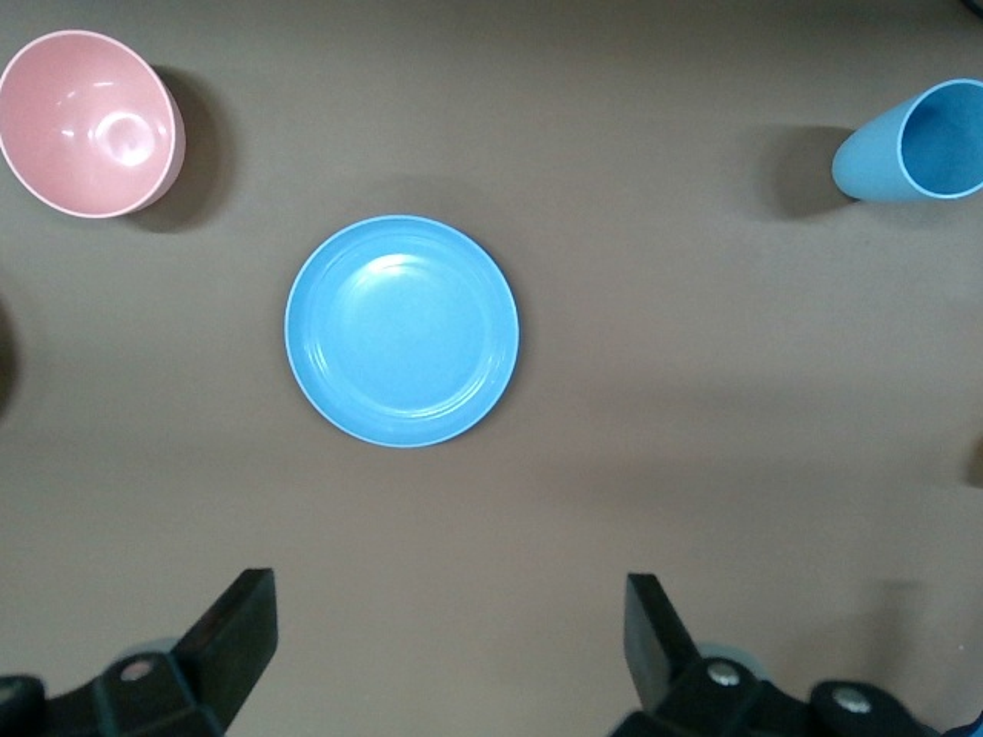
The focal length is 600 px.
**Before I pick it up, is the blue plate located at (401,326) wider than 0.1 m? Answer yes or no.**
Yes.

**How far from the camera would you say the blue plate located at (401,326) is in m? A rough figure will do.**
Approx. 0.52 m.

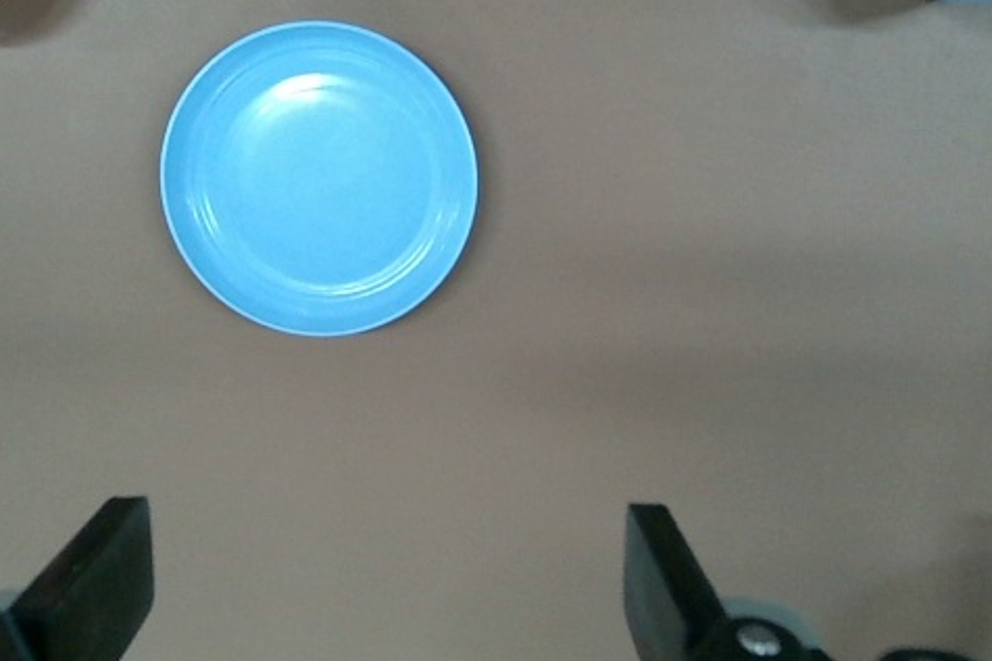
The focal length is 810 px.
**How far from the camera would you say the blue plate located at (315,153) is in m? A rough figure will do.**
Approx. 0.52 m.

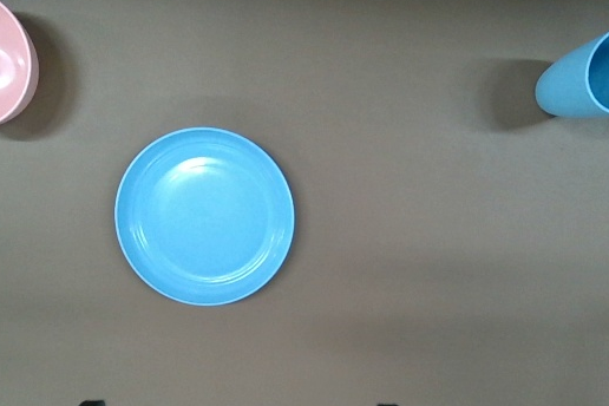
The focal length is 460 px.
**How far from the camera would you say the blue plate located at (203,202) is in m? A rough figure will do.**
Approx. 0.52 m.

